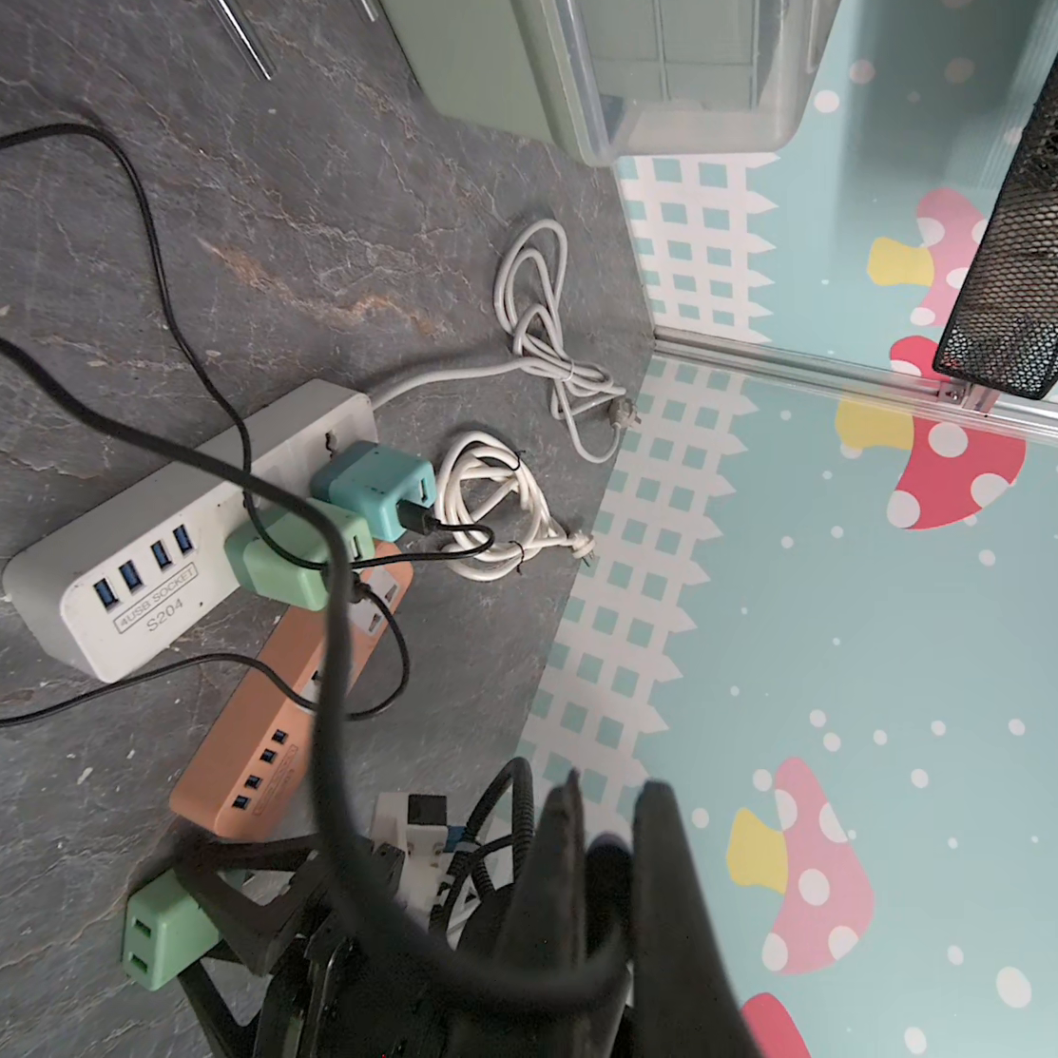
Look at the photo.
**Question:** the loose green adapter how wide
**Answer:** It's about 44 mm across.

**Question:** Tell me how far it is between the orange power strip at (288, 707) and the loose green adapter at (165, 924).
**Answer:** 98 mm or so.

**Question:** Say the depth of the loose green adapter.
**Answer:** Close to 296 mm.

